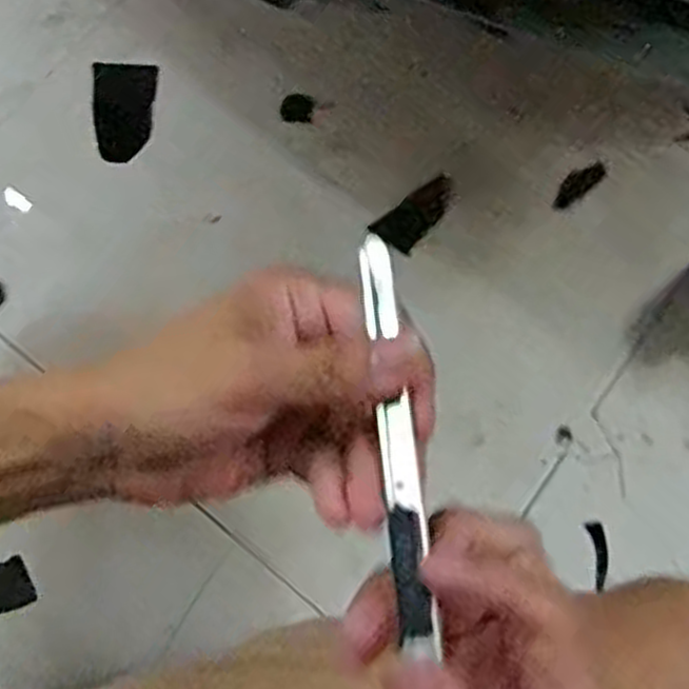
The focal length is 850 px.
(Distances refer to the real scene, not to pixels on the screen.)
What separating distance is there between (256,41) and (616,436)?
489 mm

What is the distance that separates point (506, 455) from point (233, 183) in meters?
0.343

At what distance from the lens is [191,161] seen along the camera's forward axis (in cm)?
78.7

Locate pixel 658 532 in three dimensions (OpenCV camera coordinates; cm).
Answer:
(25.2, 14.8, 75.4)

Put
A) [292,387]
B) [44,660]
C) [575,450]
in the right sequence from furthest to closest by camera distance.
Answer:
[575,450] > [44,660] > [292,387]

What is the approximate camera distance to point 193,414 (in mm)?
270

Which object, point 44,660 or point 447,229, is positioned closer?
point 44,660

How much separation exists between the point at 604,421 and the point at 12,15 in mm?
690

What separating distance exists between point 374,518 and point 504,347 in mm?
533

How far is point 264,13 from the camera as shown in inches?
31.65

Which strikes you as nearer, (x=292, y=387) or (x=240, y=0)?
(x=292, y=387)

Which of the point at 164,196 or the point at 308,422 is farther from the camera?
the point at 164,196

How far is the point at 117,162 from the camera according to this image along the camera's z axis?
0.781 meters

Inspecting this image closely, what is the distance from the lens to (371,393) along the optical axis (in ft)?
0.888

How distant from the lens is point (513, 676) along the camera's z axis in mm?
282

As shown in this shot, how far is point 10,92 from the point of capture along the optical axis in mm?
788

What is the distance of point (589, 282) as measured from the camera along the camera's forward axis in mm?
799

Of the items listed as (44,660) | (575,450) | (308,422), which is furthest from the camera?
(575,450)

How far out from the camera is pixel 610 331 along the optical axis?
31.10 inches

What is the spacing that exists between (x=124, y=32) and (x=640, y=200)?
525 mm

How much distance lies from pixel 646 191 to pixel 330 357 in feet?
2.090

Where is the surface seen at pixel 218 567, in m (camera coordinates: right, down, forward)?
(-0.105, 0.180, 0.715)

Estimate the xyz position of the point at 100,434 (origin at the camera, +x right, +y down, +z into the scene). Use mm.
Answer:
(-80, 29, 275)
